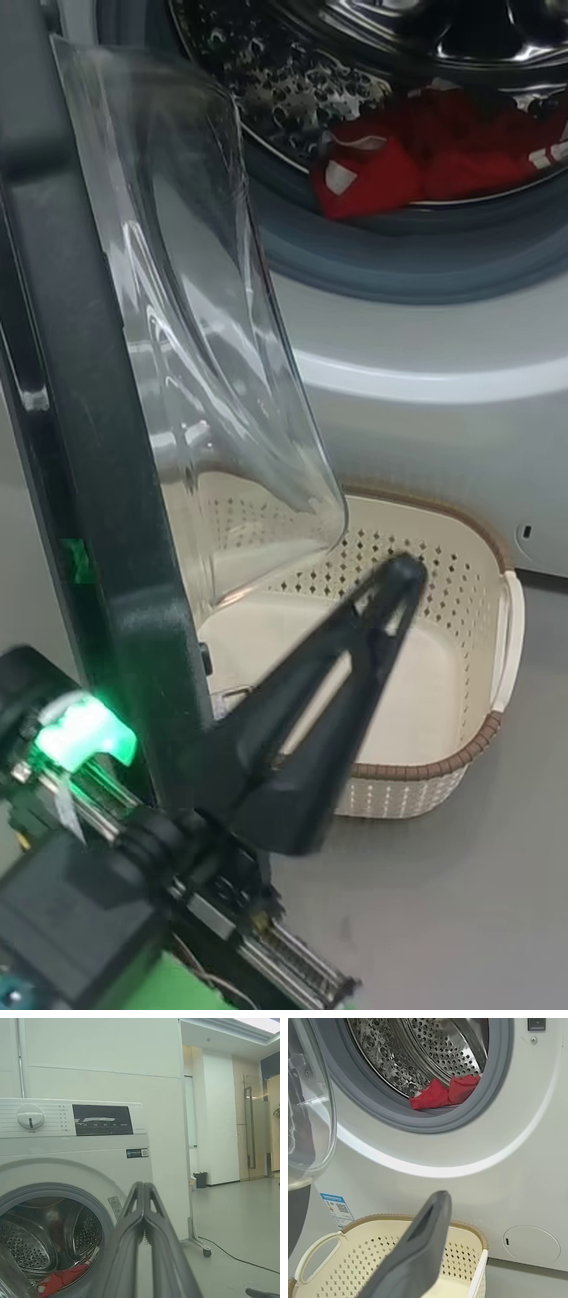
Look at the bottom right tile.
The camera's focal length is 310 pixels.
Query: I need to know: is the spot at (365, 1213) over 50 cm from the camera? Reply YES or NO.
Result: YES
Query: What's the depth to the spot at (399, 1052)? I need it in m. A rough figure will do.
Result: ~0.80 m
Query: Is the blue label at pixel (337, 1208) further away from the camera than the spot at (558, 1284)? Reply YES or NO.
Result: YES
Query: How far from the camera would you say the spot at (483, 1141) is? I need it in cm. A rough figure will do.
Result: ~46 cm
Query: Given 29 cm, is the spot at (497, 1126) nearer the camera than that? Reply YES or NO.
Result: NO
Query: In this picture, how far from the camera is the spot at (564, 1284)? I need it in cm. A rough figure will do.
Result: ~50 cm
